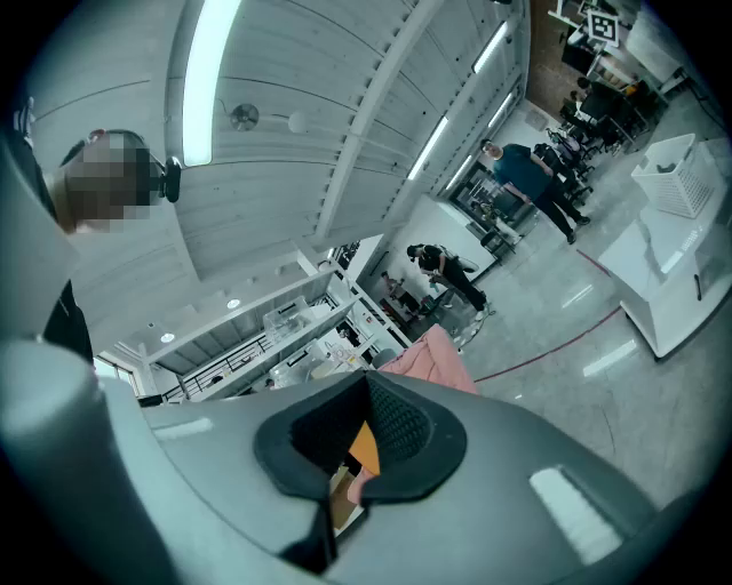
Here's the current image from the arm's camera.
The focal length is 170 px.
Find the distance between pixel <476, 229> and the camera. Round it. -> About 4.1 m.
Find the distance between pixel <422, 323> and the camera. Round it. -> About 4.8 m.
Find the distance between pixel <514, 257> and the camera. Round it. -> About 3.1 m.
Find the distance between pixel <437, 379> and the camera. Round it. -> About 0.8 m.
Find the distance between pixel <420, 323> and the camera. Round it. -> About 4.9 m.
